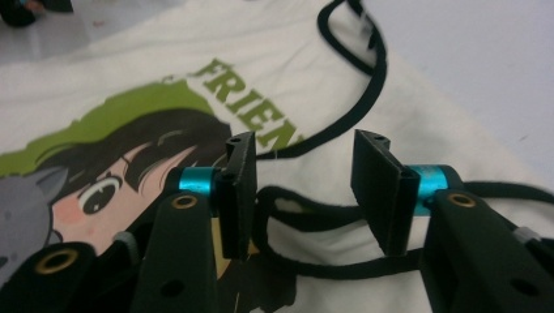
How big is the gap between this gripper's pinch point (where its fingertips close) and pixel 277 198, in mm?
32

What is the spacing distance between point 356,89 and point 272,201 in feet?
0.33

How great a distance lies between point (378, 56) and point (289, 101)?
7.9 centimetres

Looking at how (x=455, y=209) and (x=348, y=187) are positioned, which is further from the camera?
(x=348, y=187)

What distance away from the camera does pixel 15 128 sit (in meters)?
0.18

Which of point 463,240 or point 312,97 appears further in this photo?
point 312,97

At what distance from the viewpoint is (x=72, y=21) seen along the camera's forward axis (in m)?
0.27

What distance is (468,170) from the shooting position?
0.15m

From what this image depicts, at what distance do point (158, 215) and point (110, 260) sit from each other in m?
0.01

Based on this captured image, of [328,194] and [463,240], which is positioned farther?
[328,194]

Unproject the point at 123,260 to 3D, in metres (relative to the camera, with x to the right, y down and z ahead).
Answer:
(-0.034, 0.023, 0.063)

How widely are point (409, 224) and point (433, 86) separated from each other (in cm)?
14.7

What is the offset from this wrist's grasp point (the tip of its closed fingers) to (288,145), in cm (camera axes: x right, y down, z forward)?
(-0.2, -1.3, 5.0)

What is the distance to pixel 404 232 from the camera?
8.0 cm

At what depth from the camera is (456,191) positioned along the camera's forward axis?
7.4cm

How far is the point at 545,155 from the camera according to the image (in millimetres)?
155

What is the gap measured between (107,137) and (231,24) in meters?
0.15

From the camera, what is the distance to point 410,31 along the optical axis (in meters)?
0.23

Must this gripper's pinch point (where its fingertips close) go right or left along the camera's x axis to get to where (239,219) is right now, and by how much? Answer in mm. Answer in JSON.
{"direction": "left", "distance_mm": 19}

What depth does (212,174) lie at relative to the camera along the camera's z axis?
86mm

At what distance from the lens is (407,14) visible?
246mm

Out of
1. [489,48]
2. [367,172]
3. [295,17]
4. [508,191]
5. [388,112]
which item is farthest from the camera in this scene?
[295,17]

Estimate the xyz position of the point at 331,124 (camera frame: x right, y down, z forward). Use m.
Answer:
(0.033, -0.019, 0.169)

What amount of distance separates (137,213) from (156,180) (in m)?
0.02

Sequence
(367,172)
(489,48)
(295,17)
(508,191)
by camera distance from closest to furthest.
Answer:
(367,172)
(508,191)
(489,48)
(295,17)

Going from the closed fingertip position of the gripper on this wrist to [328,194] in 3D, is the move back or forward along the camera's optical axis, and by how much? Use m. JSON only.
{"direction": "forward", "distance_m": 0.029}

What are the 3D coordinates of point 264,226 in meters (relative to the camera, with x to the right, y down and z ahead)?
(-0.006, 0.033, 0.132)
